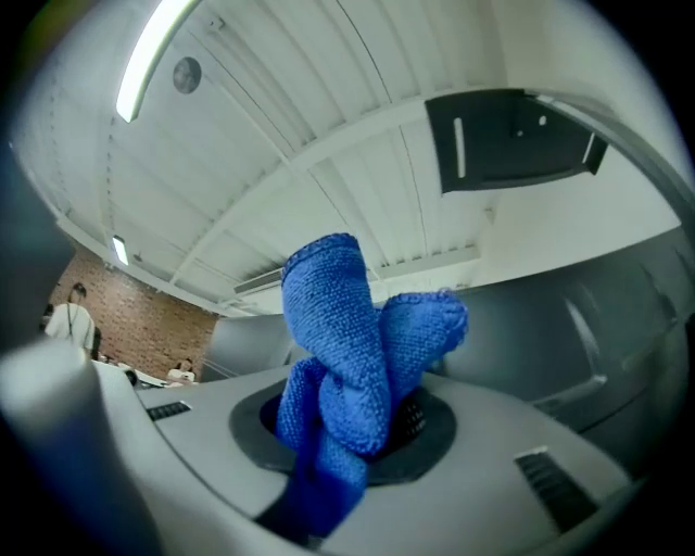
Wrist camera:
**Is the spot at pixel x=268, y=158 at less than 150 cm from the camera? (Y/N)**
Y

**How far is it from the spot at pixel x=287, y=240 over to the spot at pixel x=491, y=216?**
~209.9 cm

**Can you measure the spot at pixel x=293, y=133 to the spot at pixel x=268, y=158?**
~27.3 cm

